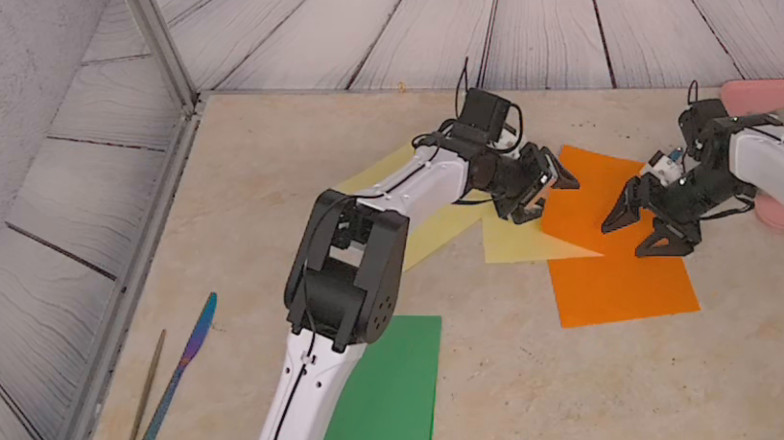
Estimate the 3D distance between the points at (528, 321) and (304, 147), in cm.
46.5
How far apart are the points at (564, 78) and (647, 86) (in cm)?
14.7
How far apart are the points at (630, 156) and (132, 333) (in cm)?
76.3
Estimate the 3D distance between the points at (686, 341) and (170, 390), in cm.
65.8
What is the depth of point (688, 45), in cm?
121.0
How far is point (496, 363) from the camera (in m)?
0.92
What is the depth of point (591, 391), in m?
0.91
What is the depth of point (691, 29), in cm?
118.2
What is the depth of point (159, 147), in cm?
119.7
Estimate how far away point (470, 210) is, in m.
0.99
